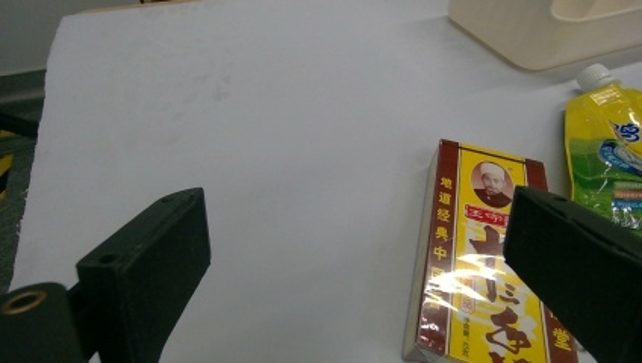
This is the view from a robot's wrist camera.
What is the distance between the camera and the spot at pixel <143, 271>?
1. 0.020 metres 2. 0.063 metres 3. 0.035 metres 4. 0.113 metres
2. 0.063 metres
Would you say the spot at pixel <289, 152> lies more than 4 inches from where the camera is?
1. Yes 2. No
1. Yes
